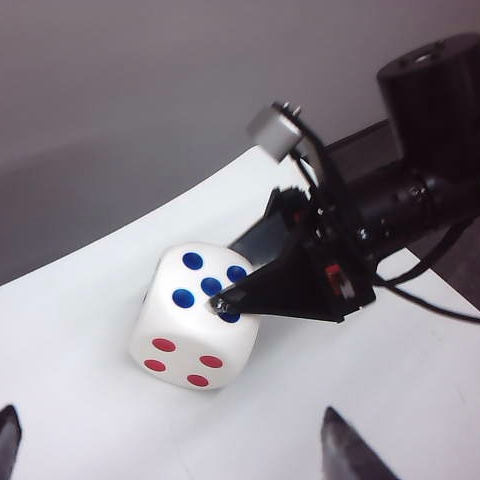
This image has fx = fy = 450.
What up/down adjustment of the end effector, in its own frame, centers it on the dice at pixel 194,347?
12.5 cm down

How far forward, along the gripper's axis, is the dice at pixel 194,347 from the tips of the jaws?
around 16.1 cm

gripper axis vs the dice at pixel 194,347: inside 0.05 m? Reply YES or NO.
NO

